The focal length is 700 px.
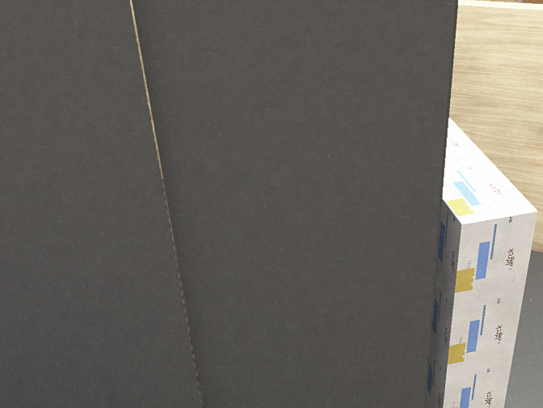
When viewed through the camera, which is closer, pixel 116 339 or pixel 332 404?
pixel 116 339

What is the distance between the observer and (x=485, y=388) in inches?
25.13

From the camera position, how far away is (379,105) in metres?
0.451

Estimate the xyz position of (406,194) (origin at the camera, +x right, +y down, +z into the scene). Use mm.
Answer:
(94, -6, 491)

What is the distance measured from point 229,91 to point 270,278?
153 millimetres

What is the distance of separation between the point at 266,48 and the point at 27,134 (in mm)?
154

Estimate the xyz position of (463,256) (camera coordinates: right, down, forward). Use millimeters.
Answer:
(149, 40, 547)

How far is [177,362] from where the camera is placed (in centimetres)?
54.0

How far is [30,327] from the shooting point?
495 millimetres

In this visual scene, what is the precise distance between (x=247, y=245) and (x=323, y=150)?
0.297ft

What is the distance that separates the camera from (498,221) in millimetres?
535

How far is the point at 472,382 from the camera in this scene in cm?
63.1

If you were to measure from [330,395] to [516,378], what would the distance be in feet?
0.970

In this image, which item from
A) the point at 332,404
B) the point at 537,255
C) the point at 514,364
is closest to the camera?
the point at 332,404

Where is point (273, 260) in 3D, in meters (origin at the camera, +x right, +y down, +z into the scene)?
(0.001, 0.041, 0.510)

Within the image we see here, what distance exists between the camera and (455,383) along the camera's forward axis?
62.7 centimetres

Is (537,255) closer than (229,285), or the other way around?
(229,285)

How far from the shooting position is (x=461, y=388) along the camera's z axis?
24.89 inches

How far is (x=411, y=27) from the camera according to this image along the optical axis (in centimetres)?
42.5

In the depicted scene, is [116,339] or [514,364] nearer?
[116,339]

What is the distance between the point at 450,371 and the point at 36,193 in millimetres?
385

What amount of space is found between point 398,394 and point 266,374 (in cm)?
12.0

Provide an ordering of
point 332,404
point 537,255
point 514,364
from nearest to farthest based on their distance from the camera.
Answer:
point 332,404, point 514,364, point 537,255
